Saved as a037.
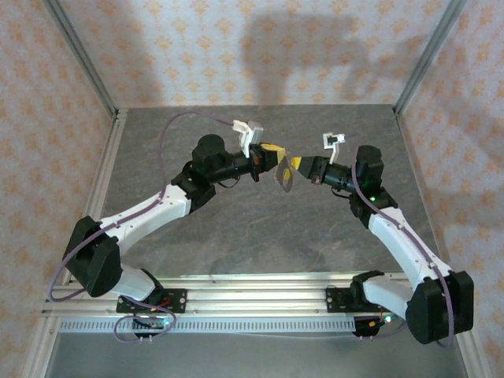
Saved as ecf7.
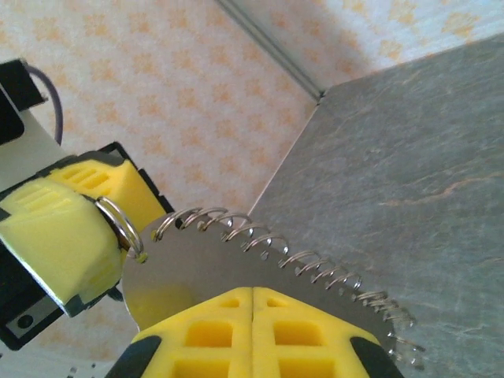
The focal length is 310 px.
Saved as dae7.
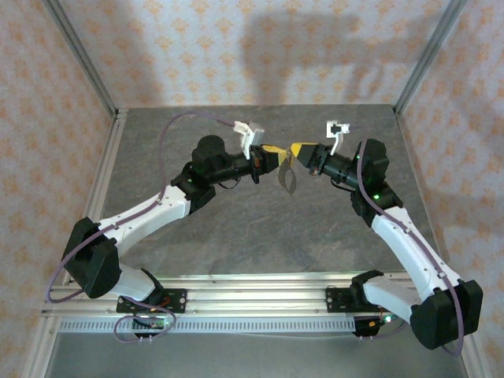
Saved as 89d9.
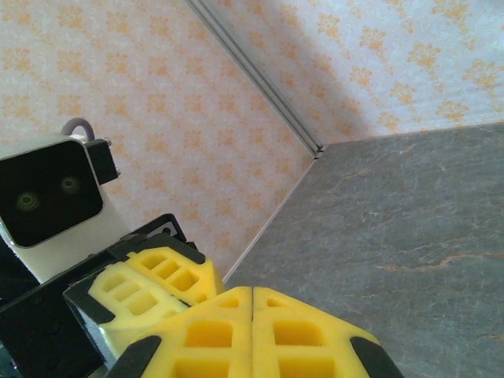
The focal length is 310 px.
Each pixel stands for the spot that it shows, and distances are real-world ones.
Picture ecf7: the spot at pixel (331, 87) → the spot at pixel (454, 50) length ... 33.8 cm
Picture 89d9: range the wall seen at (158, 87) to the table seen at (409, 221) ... 62.6 cm
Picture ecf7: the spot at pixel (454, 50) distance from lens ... 52.7 cm
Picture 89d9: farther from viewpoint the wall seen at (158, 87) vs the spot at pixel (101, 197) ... the wall seen at (158, 87)
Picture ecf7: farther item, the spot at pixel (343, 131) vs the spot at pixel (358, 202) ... the spot at pixel (343, 131)
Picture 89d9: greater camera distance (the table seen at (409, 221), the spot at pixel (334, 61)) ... the spot at pixel (334, 61)
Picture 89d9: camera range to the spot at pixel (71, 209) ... 14.6 cm
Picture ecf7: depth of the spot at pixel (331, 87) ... 83.3 cm
